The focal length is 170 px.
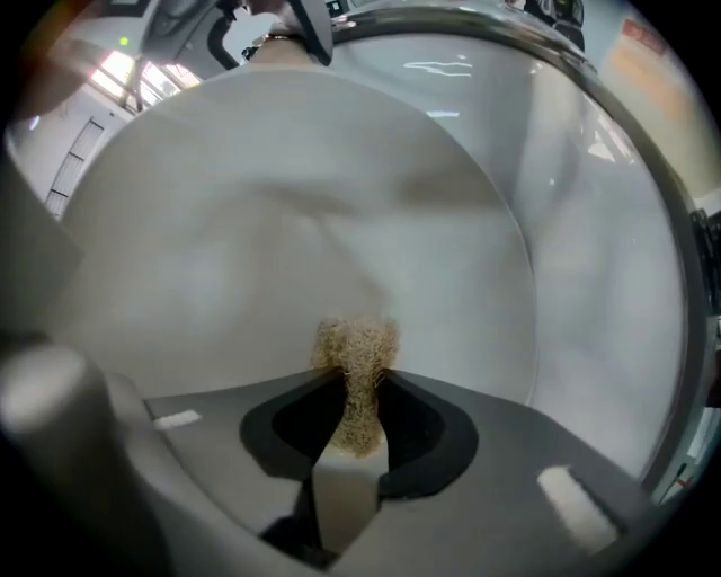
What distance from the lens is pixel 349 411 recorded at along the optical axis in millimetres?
99
